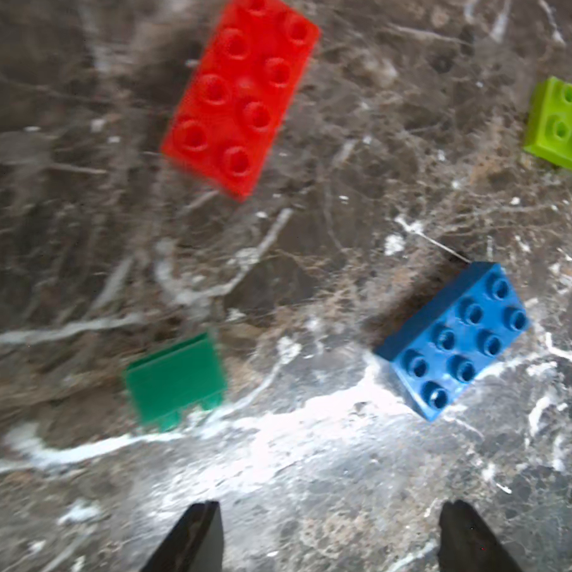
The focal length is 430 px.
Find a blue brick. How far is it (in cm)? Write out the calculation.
Position in the image: (454, 338)
Endpoints: (404, 384), (513, 287)
Span in pixels = √((513 - 404)² + (384 - 287)²) = 146 px
True span ≈ 6.2 cm
Distance = focal length · true span / span in pixels = 430 · 6.2 / 146 = 18.3 cm
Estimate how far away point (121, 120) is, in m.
0.153
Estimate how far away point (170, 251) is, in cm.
16.0
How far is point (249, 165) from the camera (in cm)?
14.4
